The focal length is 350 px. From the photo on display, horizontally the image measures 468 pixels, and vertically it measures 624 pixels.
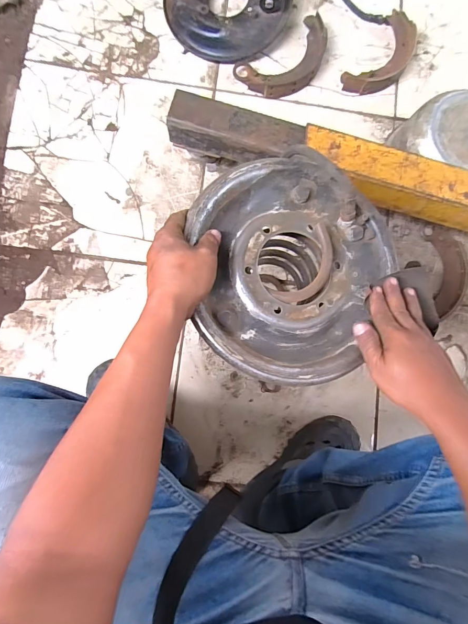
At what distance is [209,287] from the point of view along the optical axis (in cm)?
36.9

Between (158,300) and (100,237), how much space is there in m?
0.452

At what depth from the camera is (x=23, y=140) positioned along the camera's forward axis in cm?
72.7

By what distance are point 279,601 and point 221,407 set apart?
0.370m

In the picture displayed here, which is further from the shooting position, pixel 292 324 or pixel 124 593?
pixel 292 324

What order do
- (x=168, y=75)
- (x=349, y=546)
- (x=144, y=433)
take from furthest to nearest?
(x=168, y=75) > (x=349, y=546) > (x=144, y=433)

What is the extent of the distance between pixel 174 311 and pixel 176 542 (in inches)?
8.34

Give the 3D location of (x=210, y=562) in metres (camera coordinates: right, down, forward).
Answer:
(-0.022, 0.232, 0.321)

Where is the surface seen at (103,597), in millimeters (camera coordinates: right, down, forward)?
(-84, 184, 223)

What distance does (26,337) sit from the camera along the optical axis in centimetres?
67.9

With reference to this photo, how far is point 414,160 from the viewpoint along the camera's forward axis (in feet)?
1.959

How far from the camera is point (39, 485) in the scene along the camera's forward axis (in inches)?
9.45

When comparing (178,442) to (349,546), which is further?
(178,442)

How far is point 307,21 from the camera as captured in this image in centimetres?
77.0

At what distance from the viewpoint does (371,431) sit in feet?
2.280

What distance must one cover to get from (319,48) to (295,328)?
689 millimetres

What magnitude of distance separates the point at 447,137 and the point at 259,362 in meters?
0.586

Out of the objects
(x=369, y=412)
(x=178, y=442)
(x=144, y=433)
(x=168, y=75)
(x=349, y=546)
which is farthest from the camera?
(x=168, y=75)

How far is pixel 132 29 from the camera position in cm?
77.1

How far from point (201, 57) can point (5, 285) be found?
0.624 m

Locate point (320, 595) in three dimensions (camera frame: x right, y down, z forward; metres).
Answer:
(0.082, 0.269, 0.328)

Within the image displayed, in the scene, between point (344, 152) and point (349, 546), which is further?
point (344, 152)

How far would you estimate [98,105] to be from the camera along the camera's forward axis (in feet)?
2.454
